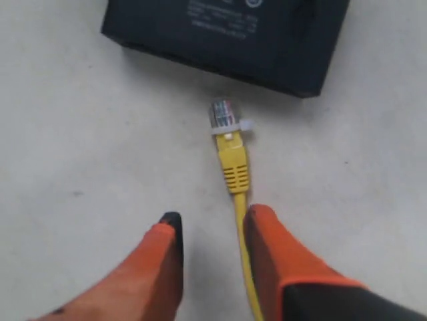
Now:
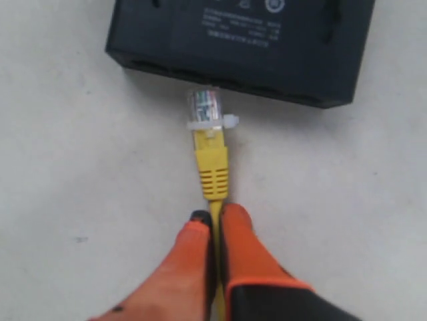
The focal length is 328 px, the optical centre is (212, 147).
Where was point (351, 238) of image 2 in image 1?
[316, 218]
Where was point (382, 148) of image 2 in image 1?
[355, 139]
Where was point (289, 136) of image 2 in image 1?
[269, 120]
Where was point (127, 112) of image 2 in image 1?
[123, 86]
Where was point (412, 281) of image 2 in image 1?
[369, 263]
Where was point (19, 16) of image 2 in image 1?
out of view
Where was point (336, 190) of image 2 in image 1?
[307, 174]
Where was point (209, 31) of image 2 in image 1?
[193, 21]
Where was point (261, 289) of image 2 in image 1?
on the gripper
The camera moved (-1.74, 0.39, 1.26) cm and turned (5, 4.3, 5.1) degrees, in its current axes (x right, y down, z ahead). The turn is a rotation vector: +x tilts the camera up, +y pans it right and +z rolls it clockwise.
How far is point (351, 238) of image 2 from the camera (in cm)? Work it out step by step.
Same point in image 1: (316, 218)
Lens distortion: small
Corrected for the turn = (316, 218) rotated by (-5, -4.3, -5.1) degrees = (299, 238)
Shift in x = 299 − 351 = -52 px
Pixels from centre = 299 − 212 = 87 px
Depth = (focal length × move right − pixels from centre × move ahead) ÷ shift = (328 × (-1.74) − 87 × 1.26) ÷ (-52) = (-570.72 − 109.62) ÷ (-52) = -680.34 ÷ (-52) = 13.1 cm
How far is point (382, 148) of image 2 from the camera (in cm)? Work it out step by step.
Same point in image 1: (355, 139)
Lens distortion: small
Corrected for the turn = (355, 139) rotated by (-5, -4.3, -5.1) degrees = (327, 156)
Shift in x = 327 − 382 = -55 px
Pixels from centre = 327 − 212 = 115 px
Depth = (focal length × move right − pixels from centre × move ahead) ÷ shift = (328 × (-1.74) − 115 × 1.26) ÷ (-55) = (-570.72 − 144.9) ÷ (-55) = -715.62 ÷ (-55) = 13.0 cm
